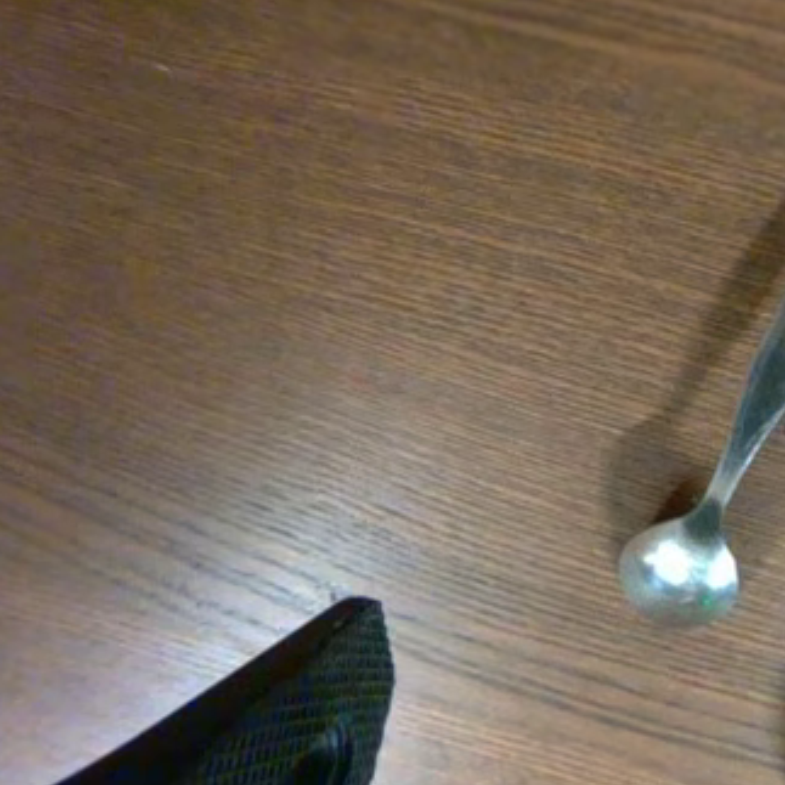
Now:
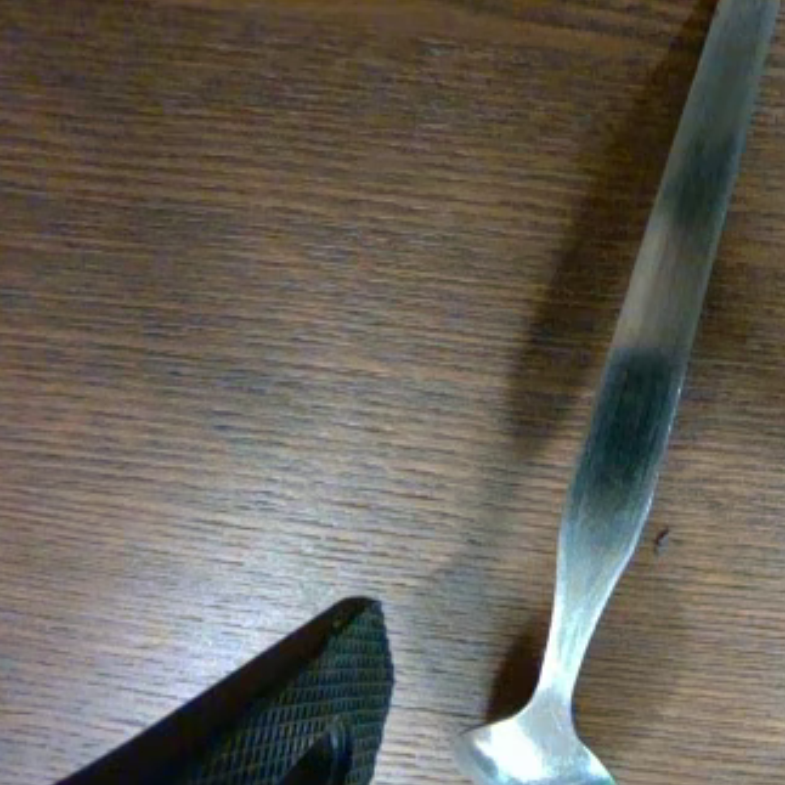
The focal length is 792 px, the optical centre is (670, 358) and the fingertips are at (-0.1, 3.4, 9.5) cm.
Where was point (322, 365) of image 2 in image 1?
[599, 271]
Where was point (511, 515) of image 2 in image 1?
[697, 393]
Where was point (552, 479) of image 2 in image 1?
[730, 371]
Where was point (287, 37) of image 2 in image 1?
[636, 72]
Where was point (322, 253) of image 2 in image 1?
[620, 200]
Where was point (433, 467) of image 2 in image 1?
[652, 350]
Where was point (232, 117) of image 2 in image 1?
[590, 113]
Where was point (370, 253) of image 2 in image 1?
[649, 204]
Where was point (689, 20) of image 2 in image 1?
out of view
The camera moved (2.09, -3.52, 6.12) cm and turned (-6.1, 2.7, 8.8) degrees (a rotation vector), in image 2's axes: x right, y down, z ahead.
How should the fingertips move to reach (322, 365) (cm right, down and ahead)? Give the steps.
Match in image 1: (599, 271)
Lens distortion: small
With the camera's turn undone = (599, 271) rotated by (6.1, -2.7, -8.8) degrees = (540, 199)
Disparity in x = 540 - 322 = 218 px
Pixels from centre = 540 - 670 = -130 px
Depth = (focal length · move right - pixels from centre · move ahead) / disparity = (792 · 2.09 - (-130) · 6.12) / 218 = (1655.28 - (-795.6)) / 218 = 2450.88 / 218 = 11.2 cm
Right of the camera = (x - centre x) · depth / focal length = (322 - 670) · 11.2 / 792 = -4.9 cm
Down from the camera = (y - centre y) · depth / focal length = (365 - 358) · 11.2 / 792 = 0.1 cm
Offset = (right, down, depth) - fingertips = (-4.9, 0.1, 11.2) - (-0.1, 3.4, 9.5) = (-4.8, -3.3, 1.7) cm
Is that point where the fingertips would close? no
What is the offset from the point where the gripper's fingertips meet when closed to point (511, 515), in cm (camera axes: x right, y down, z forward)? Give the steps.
Match in image 1: (697, 393)
Lens distortion: small
With the camera's turn undone = (697, 393) rotated by (6.1, -2.7, -8.8) degrees = (658, 307)
Disparity in y = 307 - 515 = -208 px
Pixels from centre = 307 - 358 = -51 px
Depth = (focal length · move down - pixels from centre · move ahead) / disparity = (792 · (-3.52) - (-51) · 6.12) / (-208) = (-2787.84 - (-312.12)) / (-208) = -2475.72 / (-208) = 11.9 cm
Right of the camera = (x - centre x) · depth / focal length = (511 - 670) · 11.9 / 792 = -2.4 cm
Down from the camera = (y - centre y) · depth / focal length = (515 - 358) · 11.9 / 792 = 2.4 cm
Offset = (right, down, depth) - fingertips = (-2.4, 2.4, 11.9) - (-0.1, 3.4, 9.5) = (-2.3, -1.0, 2.4) cm
Is that point where the fingertips would close? no
